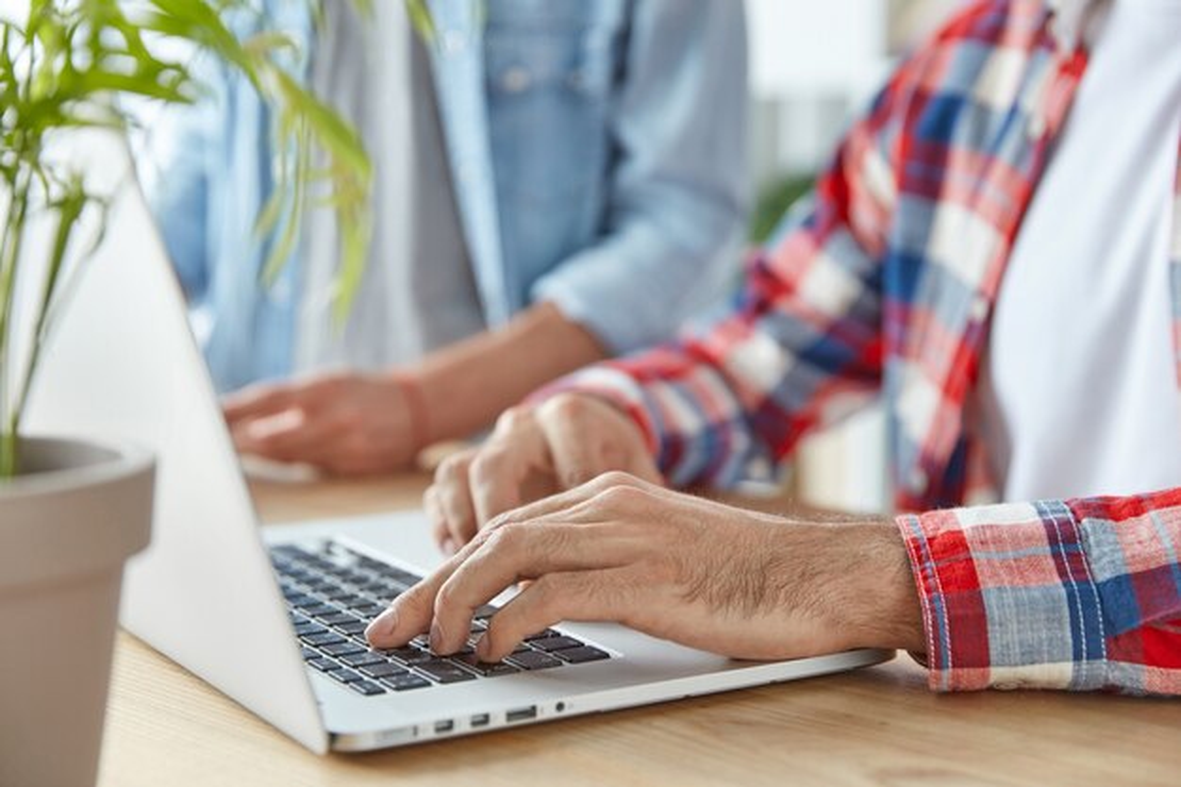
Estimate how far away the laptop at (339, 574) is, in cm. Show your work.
Edge pixels: (65, 148), (836, 673)
True span ≈ 36.6 cm
Span in pixels = √((836 - 65)² + (673 - 148)²) = 933 px
Focal length ≈ 2500 px
Distance from the camera = focal length · true span / span in pixels = 2500 · 36.6 / 933 = 98.1 cm
